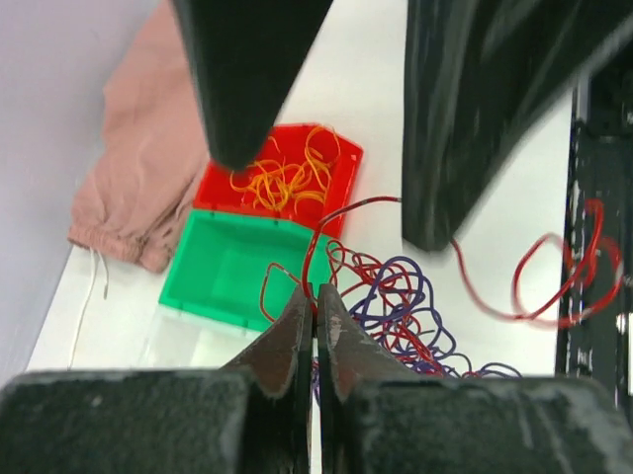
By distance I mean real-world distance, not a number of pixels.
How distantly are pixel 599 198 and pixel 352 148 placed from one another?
0.27 metres

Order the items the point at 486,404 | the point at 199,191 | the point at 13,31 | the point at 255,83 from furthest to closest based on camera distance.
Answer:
the point at 13,31 > the point at 199,191 > the point at 255,83 > the point at 486,404

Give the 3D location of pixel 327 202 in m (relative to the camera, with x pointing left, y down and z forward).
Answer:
(-0.013, -0.039, 0.492)

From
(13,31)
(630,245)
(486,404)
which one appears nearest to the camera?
(486,404)

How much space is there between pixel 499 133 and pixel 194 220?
1.551 ft

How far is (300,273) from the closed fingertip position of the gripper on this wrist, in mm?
373

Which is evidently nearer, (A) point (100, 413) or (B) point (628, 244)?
(A) point (100, 413)

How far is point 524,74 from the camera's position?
7.8cm

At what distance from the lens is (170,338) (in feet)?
1.70

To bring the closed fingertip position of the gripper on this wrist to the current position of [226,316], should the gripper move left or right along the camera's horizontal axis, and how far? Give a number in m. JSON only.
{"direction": "left", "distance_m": 0.095}

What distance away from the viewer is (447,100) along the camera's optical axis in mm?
66

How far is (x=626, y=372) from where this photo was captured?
36.9cm

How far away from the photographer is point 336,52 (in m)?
0.62

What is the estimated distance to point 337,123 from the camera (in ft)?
1.89

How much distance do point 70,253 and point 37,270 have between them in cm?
5.3

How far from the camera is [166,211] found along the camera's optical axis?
59.4 cm

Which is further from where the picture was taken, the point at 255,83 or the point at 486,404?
the point at 255,83

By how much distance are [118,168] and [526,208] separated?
0.57 metres

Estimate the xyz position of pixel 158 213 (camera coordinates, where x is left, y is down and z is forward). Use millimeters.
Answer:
(216, -32, 589)

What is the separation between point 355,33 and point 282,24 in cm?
55.6

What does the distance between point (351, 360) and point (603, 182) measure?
45.4 centimetres

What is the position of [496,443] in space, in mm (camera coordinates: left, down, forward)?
(-13, 15, 30)

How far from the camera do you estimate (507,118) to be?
7.9 cm

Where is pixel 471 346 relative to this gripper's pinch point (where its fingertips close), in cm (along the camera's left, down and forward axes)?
(-15.5, 9.0, 27.6)

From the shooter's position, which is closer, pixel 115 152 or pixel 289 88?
pixel 289 88

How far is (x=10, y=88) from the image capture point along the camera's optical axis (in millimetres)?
622

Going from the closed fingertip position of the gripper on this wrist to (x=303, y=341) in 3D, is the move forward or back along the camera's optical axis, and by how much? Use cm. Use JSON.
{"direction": "back", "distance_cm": 5.5}
